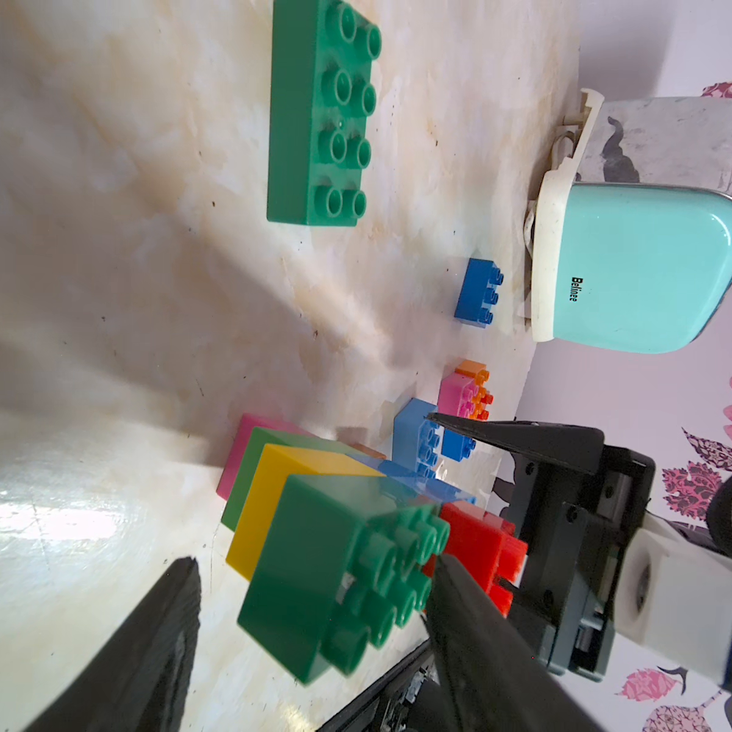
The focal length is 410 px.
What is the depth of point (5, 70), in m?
0.079
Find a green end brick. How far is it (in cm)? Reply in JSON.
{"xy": [328, 44], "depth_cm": 12.3}
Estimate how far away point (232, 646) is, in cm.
18.7
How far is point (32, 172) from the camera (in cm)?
8.6
